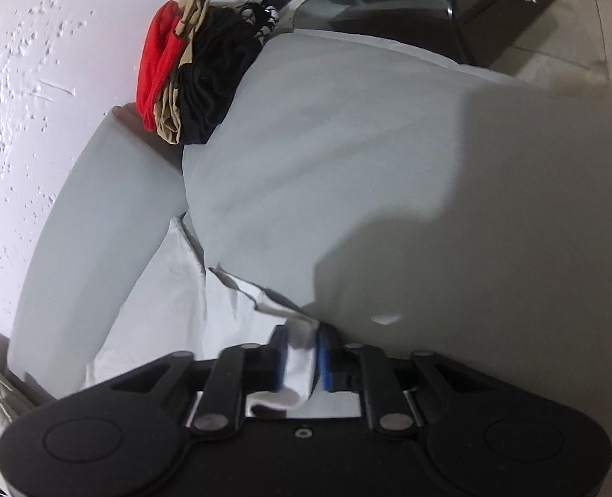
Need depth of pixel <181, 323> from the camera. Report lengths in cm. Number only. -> 38.9
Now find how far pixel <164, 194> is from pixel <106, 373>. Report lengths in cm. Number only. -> 38.3
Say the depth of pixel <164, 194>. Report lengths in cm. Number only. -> 53.4
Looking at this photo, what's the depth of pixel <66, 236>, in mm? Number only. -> 523
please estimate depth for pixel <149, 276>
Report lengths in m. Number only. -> 0.538
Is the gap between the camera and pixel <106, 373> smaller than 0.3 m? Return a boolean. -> false
